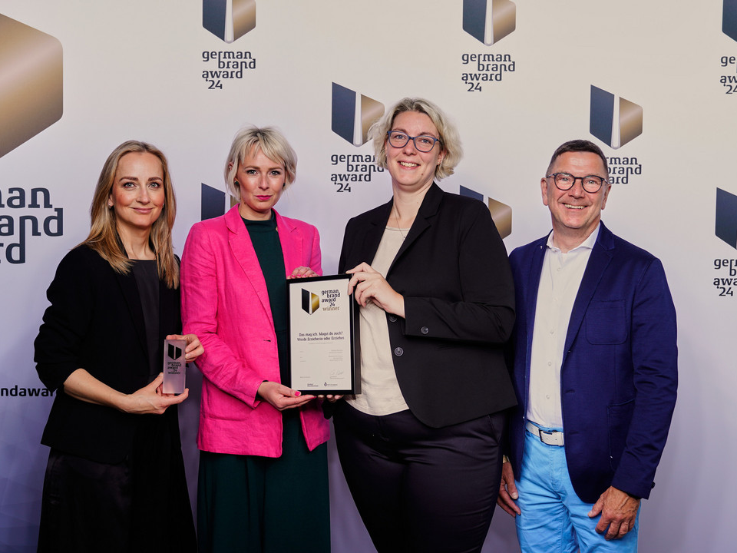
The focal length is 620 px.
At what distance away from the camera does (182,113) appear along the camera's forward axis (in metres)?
3.05

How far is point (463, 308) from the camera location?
191 cm

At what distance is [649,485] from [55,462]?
1866 mm

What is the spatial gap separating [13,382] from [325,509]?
1817 mm

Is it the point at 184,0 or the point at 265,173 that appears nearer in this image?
the point at 265,173

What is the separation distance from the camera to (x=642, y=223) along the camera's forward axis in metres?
3.13

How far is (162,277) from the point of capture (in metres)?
2.20

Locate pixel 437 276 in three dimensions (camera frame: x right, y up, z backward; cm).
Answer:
(22, 0, -198)

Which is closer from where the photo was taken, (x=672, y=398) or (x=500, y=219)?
(x=672, y=398)

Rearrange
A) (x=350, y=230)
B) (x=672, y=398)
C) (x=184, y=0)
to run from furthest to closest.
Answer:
(x=184, y=0) → (x=350, y=230) → (x=672, y=398)

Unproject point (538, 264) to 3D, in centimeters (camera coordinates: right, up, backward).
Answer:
(58, 4, -214)

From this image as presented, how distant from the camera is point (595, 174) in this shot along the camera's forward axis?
6.69 ft

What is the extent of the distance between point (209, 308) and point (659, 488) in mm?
2422

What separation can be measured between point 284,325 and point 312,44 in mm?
1581

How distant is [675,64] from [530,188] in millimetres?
939

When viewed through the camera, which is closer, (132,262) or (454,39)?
(132,262)

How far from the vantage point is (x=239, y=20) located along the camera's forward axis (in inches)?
120

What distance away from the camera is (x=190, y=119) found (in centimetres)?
305

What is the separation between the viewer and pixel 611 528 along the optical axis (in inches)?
75.3

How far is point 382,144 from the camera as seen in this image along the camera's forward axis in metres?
2.21

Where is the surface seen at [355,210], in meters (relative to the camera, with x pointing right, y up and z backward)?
(-0.07, 0.33, -3.12)

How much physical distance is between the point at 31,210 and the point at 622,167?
2.94m

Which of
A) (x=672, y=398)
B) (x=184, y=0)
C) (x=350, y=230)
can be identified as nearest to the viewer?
(x=672, y=398)
